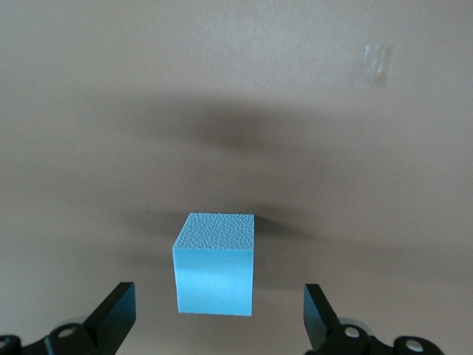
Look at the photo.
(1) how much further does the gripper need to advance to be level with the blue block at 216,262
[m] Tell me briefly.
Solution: 0.047 m.
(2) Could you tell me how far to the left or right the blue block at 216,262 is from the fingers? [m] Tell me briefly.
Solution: 0.006 m to the left, approximately.
